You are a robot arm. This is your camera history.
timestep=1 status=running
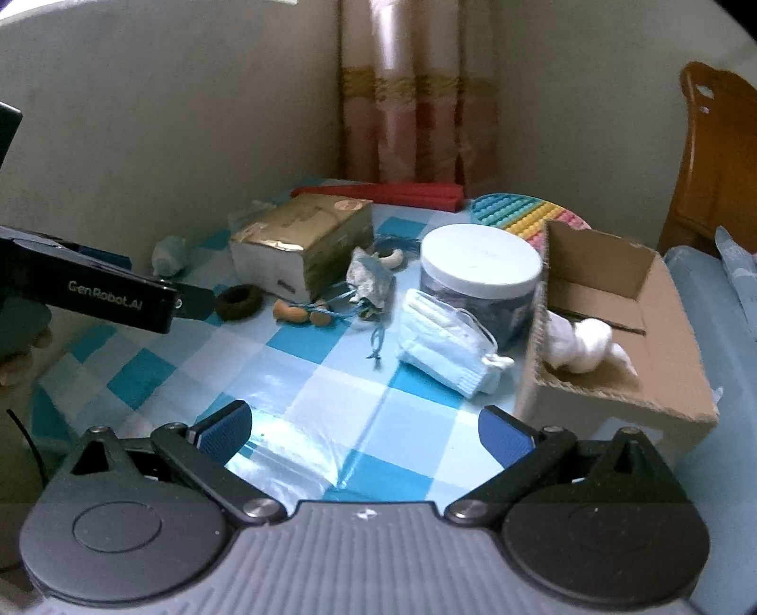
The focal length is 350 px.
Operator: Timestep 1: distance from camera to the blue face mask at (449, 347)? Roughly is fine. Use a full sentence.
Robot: The depth at the blue face mask at (449, 347) is 9 inches.
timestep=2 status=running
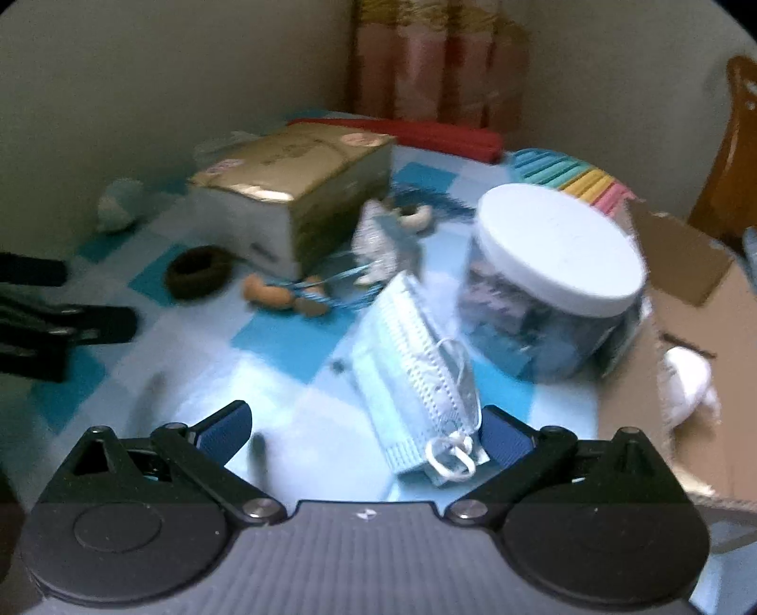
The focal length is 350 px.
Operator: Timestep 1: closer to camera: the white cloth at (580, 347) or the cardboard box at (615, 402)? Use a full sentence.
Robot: Of the cardboard box at (615, 402) and the white cloth at (580, 347), the one nearer the lens is the cardboard box.
